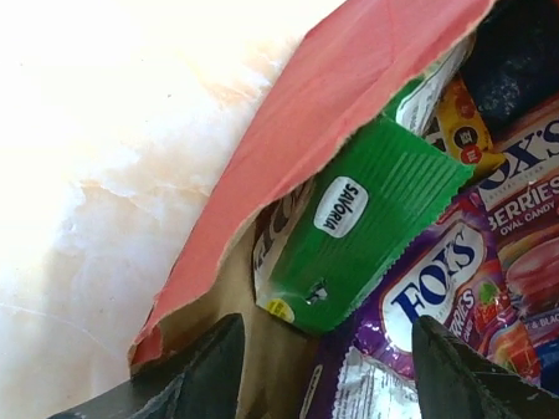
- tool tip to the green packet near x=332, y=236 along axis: 0.9 centimeters.
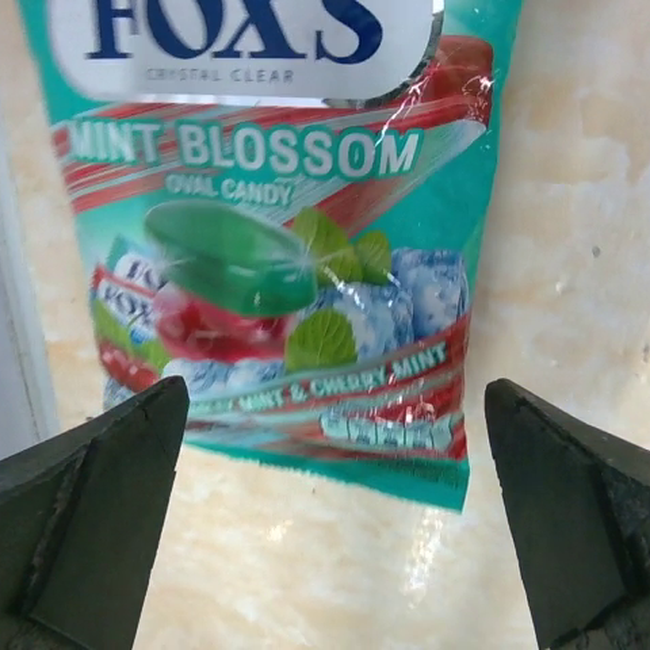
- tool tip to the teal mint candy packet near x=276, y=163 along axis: 3.2 centimeters.
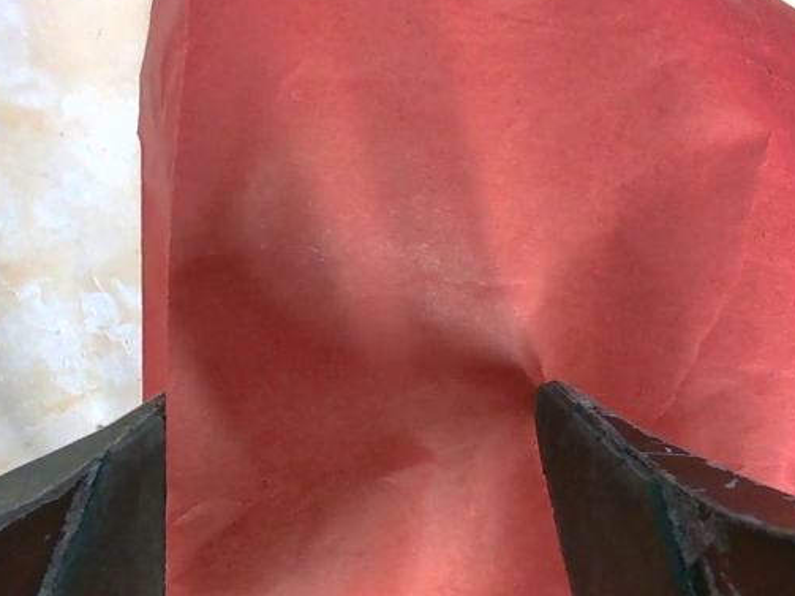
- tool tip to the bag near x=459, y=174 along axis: 4.9 centimeters.
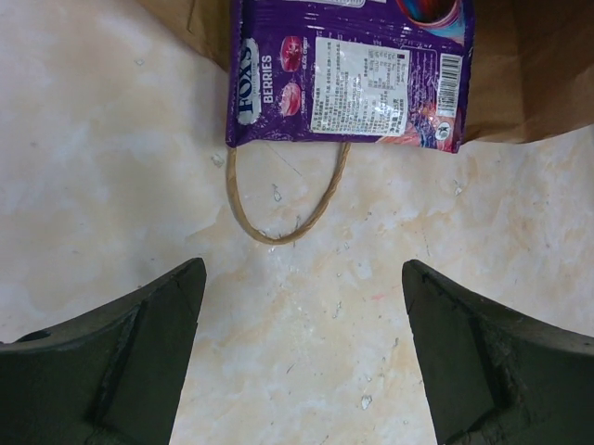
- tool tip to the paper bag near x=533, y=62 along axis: 16.0 centimeters.
